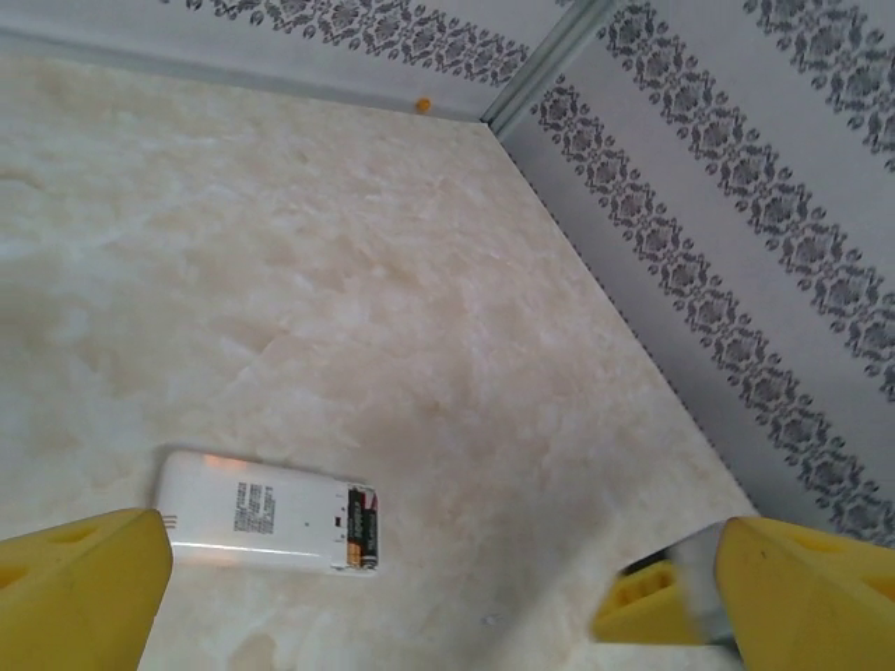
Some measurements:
Work out how far left or right the slim white plastic remote is from the claw. In cm, please. Count right as positive.
-10.8
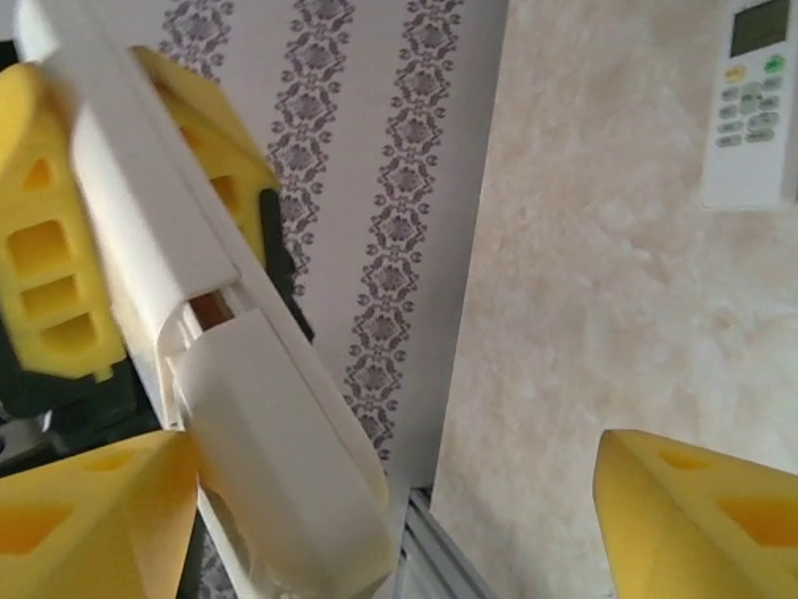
Work out how far left or right the white remote control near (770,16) is from the claw. In cm, please. Use signs: + is right.
+20.4
